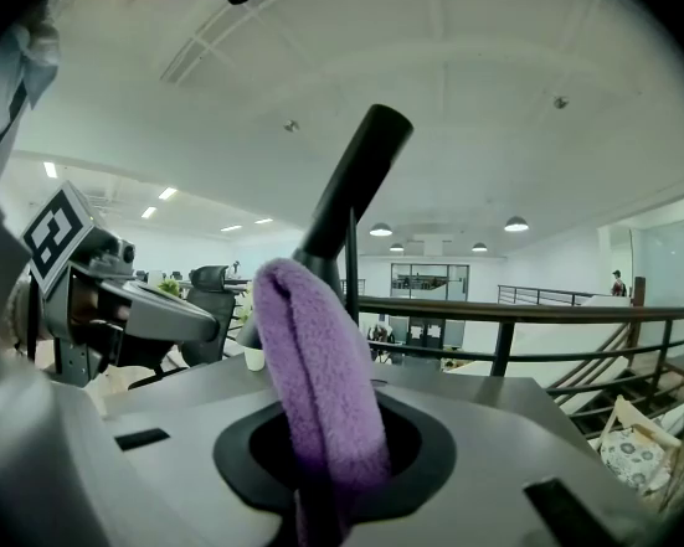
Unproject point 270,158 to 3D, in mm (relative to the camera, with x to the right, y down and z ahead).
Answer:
(-1176, -1926, 2727)

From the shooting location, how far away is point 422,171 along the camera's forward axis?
3495mm

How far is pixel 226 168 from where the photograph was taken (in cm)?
223.5

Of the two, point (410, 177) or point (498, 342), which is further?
point (410, 177)

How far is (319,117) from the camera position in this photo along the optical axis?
7.725ft

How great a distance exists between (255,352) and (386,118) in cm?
72.1

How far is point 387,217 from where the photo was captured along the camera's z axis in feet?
18.794

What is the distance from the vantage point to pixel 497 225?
4.753 metres

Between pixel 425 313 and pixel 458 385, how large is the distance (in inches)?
12.34

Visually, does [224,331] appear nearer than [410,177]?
Yes

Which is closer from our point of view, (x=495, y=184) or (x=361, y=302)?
(x=361, y=302)

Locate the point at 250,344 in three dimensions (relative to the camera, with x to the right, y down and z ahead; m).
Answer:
(-0.090, 0.069, 0.164)

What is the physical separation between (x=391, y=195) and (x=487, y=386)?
4.700 m

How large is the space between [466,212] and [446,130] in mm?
2972

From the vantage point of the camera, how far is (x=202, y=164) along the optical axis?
1937mm

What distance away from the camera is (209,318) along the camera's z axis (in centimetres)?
14.1

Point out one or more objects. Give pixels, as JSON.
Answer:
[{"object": "cloth", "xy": [319, 370]}]

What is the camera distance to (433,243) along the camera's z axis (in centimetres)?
580.2
